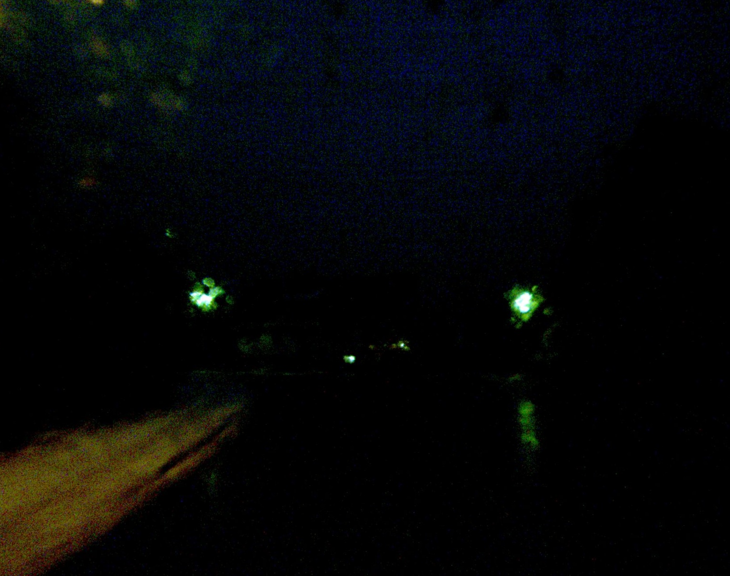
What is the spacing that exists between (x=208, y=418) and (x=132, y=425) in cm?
219

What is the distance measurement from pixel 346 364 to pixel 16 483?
111 ft

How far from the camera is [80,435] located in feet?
26.0

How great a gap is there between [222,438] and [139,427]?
197cm

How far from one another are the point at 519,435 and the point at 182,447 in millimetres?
6150

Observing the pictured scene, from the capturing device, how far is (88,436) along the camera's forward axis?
25.9 ft

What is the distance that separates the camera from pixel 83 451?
6.62 meters

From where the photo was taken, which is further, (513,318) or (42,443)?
(513,318)

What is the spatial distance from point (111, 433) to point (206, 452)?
7.25 ft

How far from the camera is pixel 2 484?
16.4ft

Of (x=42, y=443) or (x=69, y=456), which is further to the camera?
(x=42, y=443)

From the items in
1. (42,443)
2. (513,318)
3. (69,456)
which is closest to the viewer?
(69,456)

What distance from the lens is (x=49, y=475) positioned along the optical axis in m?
5.44

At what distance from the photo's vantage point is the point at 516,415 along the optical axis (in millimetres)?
10320

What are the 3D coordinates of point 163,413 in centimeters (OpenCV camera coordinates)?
(-519, 326, 1091)

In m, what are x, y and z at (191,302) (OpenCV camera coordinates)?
(-16.89, 1.53, 43.18)

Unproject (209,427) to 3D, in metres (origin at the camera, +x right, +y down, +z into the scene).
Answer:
(-3.43, 3.07, 9.25)

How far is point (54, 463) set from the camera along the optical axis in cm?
591

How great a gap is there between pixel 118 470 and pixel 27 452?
1.99 meters

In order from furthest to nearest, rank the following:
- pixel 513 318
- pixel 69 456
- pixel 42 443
1. pixel 513 318
2. pixel 42 443
3. pixel 69 456

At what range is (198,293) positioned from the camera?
4720cm

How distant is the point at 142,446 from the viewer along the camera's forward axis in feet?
23.1
